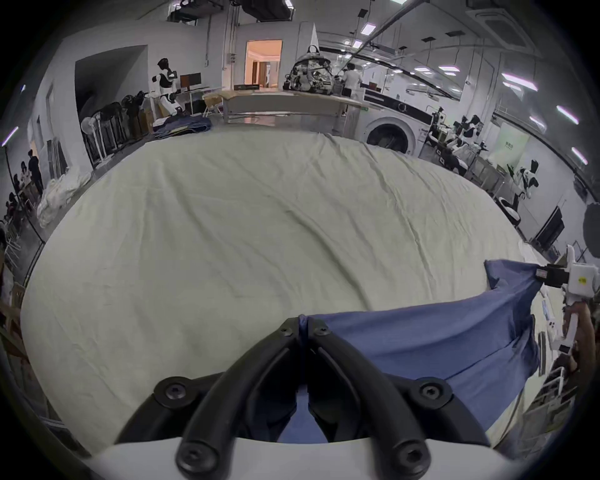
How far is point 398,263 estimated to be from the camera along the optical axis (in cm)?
26.6

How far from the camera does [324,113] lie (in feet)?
3.364

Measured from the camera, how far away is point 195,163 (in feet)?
1.259

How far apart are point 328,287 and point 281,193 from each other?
202 mm

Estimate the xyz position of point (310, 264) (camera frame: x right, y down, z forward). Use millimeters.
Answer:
(14, 33, 241)

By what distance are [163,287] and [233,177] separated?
26.3 cm

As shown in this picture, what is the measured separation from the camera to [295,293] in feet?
0.696

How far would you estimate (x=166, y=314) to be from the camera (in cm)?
16.3

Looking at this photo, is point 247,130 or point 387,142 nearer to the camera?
point 247,130

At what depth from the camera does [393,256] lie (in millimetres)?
274

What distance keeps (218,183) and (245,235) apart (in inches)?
6.31

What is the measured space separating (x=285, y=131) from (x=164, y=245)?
2.113 feet

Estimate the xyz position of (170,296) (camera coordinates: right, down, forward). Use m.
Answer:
(-0.162, 0.070, 0.178)

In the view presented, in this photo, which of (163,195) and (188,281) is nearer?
(188,281)

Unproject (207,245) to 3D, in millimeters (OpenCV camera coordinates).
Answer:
(-134, 7, 235)

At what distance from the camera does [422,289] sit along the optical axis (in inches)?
9.40

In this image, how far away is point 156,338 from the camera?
0.462 ft

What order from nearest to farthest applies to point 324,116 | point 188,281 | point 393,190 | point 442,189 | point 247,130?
point 188,281 < point 393,190 < point 442,189 < point 247,130 < point 324,116

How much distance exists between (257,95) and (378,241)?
0.808m

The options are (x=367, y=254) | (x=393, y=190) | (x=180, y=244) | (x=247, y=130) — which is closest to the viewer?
(x=180, y=244)

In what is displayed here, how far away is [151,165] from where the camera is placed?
0.368 metres

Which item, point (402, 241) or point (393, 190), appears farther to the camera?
point (393, 190)

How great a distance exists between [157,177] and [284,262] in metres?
0.394
